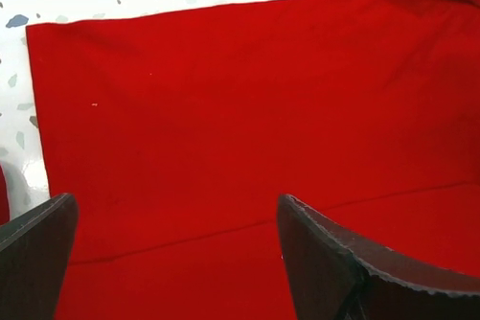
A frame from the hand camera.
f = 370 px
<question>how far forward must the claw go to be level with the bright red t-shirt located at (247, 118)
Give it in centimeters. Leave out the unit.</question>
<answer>15.5</answer>
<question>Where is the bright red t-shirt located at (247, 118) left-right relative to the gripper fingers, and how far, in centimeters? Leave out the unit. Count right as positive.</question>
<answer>5.5</answer>
